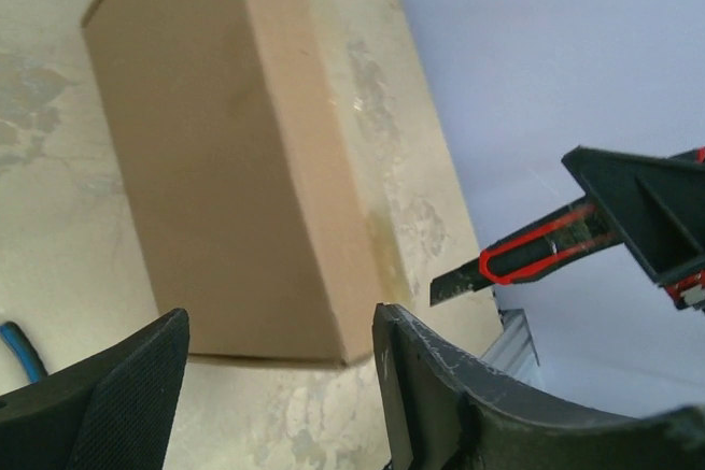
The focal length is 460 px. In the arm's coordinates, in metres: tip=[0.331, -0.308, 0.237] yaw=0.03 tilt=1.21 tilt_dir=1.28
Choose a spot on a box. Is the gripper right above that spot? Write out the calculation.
Box: pixel (294, 193)
Spot straight below the gripper: (84, 332)
Gap right in the picture ≈ 0.037 m
Gap up in the picture ≈ 0.061 m
Picture right, in the arm's axes = (cos(yaw), sin(yaw)) = (cos(0.03), sin(0.03)) = (1.000, 0.030)
Picture up, in the arm's axes = (-sin(yaw), cos(yaw)) = (-0.030, 1.000)
Move = gap right × picture right + gap up × picture up = 0.037 × (1.000, 0.030) + 0.061 × (-0.030, 1.000) = (0.035, 0.062) m
Target = tip + move = (0.331, -0.308) + (0.035, 0.062) = (0.366, -0.246) m
Distance to move = √(0.035² + 0.062²) = 0.071 m
Lined up (within 0.02 m)? 0.071 ≥ 0.02, so no
